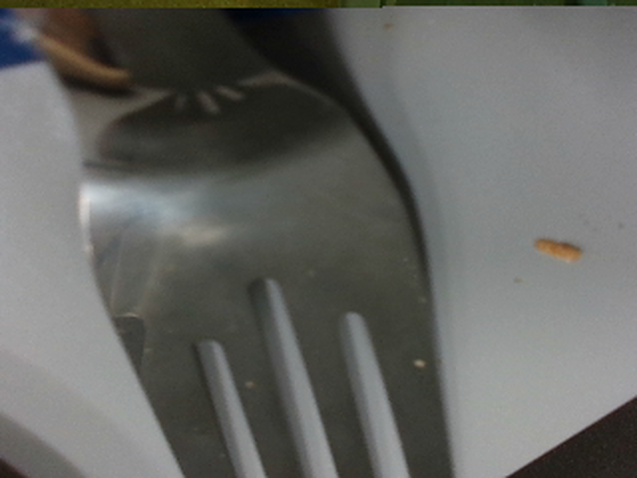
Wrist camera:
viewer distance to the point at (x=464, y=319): 91 mm
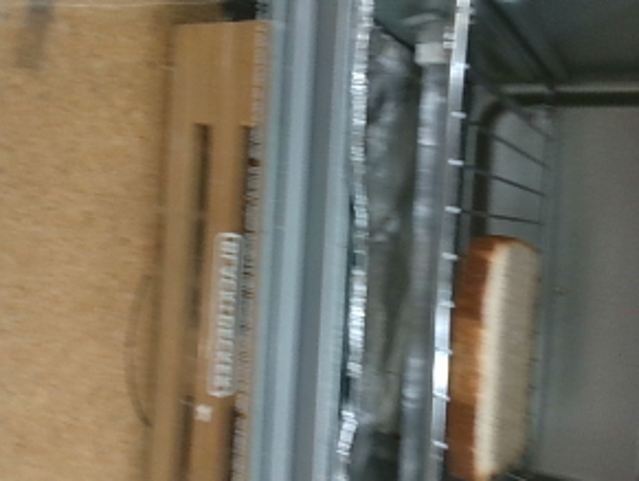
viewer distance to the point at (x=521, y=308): 320 mm
